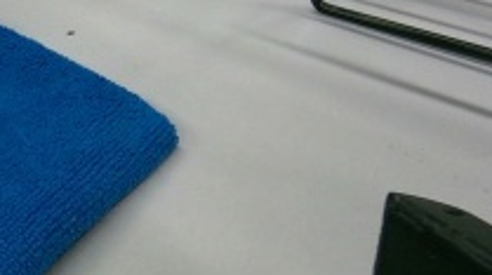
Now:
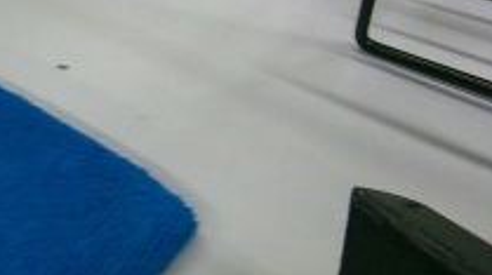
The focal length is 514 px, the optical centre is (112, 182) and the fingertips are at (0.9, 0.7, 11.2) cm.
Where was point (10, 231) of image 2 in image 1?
[27, 137]
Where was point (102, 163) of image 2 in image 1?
[103, 87]
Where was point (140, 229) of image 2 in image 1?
[132, 136]
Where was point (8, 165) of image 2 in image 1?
[24, 93]
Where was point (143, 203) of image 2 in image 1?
[135, 118]
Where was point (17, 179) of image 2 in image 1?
[34, 108]
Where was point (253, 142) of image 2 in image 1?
[226, 81]
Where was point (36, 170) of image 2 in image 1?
[47, 94]
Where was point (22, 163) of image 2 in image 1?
[35, 90]
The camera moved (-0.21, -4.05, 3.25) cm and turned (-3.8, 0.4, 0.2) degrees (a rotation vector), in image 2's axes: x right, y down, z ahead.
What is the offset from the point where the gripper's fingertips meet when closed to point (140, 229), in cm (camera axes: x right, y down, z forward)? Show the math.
Match in image 1: (132, 136)
Lens distortion: small
With the camera's turn undone = (132, 136) rotated by (3.8, -0.4, -0.2) degrees = (128, 101)
Disparity in y = 101 - 229 = -128 px
Pixels from centre = 101 - 182 = -81 px
Depth = (focal length · move down - pixels from centre · move ahead) / disparity = (514 · (-4.05) - (-81) · 3.25) / (-128) = (-2081.7 - (-263.25)) / (-128) = -1818.45 / (-128) = 14.2 cm
Right of the camera = (x - centre x) · depth / focal length = (140 - 112) · 14.2 / 514 = 0.8 cm
Down from the camera = (y - centre y) · depth / focal length = (229 - 182) · 14.2 / 514 = 1.3 cm
Offset = (right, down, depth) - fingertips = (0.8, 1.3, 14.2) - (0.9, 0.7, 11.2) = (-0.1, 0.6, 3.0) cm
Between the fingers? no
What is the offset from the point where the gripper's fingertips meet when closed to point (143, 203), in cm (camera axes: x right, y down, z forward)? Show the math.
Match in image 1: (135, 118)
Lens distortion: small
With the camera's turn undone = (135, 118) rotated by (3.8, -0.4, -0.2) degrees = (131, 83)
Disparity in y = 83 - 203 = -120 px
Pixels from centre = 83 - 182 = -99 px
Depth = (focal length · move down - pixels from centre · move ahead) / disparity = (514 · (-4.05) - (-99) · 3.25) / (-120) = (-2081.7 - (-321.75)) / (-120) = -1759.95 / (-120) = 14.7 cm
Right of the camera = (x - centre x) · depth / focal length = (143 - 112) · 14.7 / 514 = 0.9 cm
Down from the camera = (y - centre y) · depth / focal length = (203 - 182) · 14.7 / 514 = 0.6 cm
Offset = (right, down, depth) - fingertips = (0.9, 0.6, 14.7) - (0.9, 0.7, 11.2) = (0.0, -0.1, 3.5) cm
Between the fingers? no
